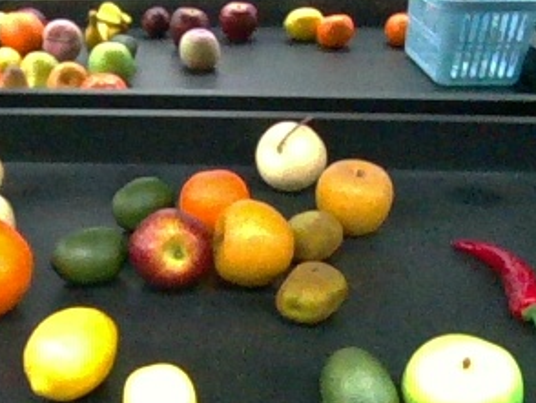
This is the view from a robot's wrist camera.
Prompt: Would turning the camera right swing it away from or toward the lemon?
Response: Away from.

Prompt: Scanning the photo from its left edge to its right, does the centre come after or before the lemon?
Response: After.

